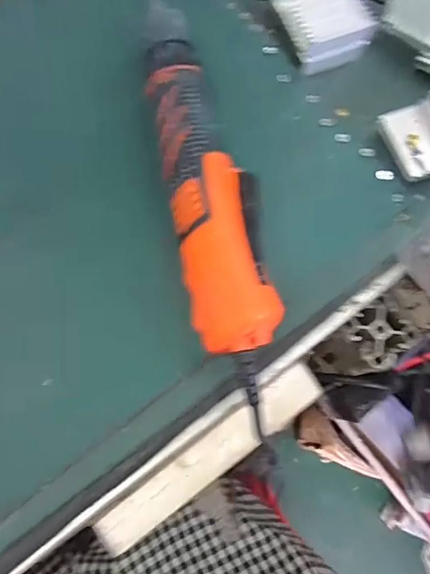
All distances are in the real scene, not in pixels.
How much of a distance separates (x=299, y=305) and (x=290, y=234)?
4.7 cm

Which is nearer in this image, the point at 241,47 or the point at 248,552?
the point at 241,47

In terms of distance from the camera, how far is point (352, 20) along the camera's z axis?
0.31 m

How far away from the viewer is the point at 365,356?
31.0 centimetres

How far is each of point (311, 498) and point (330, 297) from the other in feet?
2.78

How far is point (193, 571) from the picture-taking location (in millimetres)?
388

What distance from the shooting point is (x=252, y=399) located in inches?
10.07

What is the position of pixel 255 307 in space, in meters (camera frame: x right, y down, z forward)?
(0.022, 0.011, 0.245)

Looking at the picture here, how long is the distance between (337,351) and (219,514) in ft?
0.64

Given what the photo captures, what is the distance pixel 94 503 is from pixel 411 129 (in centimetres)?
30.3

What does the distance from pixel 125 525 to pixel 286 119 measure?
29.5 centimetres

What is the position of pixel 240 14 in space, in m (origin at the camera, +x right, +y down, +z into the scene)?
(0.019, -0.203, 0.342)

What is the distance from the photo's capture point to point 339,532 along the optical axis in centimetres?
96.5

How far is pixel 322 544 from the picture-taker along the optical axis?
3.150ft

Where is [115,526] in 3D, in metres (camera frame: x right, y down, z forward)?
(-0.065, 0.156, 0.291)

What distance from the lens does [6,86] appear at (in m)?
0.31

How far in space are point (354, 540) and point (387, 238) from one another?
0.89 metres

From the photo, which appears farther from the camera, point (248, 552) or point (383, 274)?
point (248, 552)

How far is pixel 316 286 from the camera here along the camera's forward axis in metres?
0.29

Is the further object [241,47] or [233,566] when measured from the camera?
[233,566]

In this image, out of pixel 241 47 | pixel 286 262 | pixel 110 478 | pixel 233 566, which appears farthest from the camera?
pixel 233 566

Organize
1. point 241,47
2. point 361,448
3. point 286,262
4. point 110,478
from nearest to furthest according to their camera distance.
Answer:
point 110,478, point 286,262, point 241,47, point 361,448

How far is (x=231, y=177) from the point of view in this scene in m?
0.26
